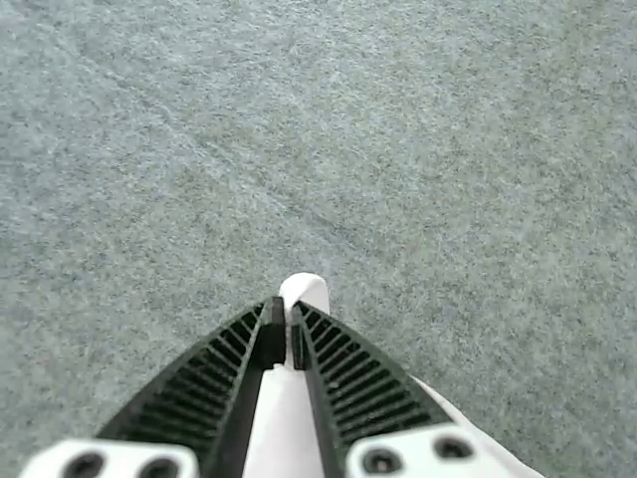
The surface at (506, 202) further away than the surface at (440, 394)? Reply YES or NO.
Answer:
YES
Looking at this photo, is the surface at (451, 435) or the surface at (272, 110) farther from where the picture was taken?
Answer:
the surface at (272, 110)
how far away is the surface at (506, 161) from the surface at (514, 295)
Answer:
approximately 7.6 centimeters
